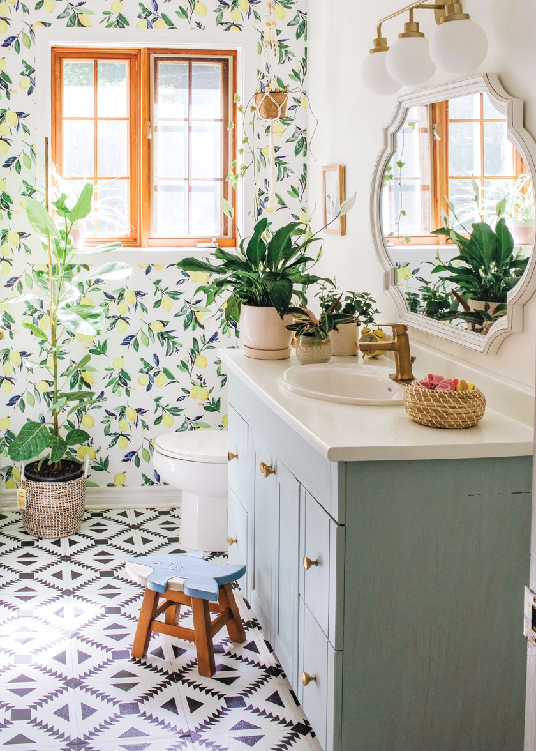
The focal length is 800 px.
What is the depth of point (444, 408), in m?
1.792
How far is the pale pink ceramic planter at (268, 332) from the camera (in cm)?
273.8
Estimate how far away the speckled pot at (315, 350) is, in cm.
258.6
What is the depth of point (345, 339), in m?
2.736
